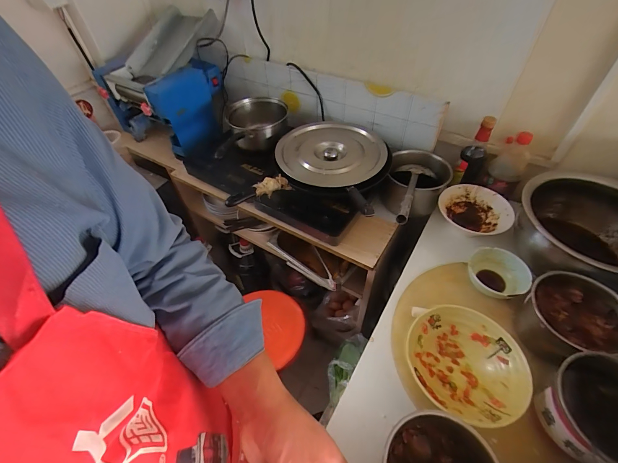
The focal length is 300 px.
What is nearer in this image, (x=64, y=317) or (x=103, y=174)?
(x=64, y=317)

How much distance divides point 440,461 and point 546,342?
0.922 feet

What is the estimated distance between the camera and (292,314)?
0.973 meters

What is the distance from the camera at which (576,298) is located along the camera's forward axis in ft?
1.768

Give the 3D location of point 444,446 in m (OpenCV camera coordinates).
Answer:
(0.212, 0.337, 0.470)

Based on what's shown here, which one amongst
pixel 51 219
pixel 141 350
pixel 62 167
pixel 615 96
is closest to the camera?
pixel 51 219

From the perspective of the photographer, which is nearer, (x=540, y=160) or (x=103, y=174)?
(x=103, y=174)

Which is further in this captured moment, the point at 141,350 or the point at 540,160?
the point at 540,160

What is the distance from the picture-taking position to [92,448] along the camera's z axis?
0.569 feet

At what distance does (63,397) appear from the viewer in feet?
0.545

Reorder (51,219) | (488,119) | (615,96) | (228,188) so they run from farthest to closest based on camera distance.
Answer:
1. (228,188)
2. (488,119)
3. (615,96)
4. (51,219)

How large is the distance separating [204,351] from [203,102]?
0.887m

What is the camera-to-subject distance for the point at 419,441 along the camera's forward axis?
1.587 ft

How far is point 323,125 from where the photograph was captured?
853 mm

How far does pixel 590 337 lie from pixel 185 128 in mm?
1166

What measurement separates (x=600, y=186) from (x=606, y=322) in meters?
0.308

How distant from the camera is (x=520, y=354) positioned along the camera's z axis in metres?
0.489

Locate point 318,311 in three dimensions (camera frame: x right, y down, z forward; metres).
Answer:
(0.038, 0.304, 1.142)

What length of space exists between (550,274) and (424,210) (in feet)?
0.987

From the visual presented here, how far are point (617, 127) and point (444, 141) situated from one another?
33.2 cm

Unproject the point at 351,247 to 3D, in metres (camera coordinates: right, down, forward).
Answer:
(0.107, 0.041, 0.756)

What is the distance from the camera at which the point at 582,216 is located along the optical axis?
68.8cm

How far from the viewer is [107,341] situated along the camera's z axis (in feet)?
0.629
